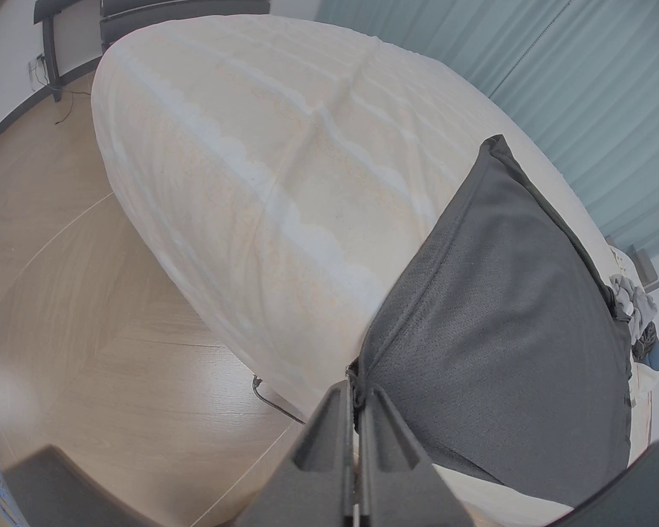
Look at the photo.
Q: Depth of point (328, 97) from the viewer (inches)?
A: 6.4
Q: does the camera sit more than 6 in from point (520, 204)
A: Yep
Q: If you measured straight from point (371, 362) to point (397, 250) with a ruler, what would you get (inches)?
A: 2.3
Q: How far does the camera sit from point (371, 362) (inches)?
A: 3.4
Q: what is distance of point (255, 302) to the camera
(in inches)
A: 4.3
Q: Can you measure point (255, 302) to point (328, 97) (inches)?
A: 6.8
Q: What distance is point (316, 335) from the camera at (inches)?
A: 3.9
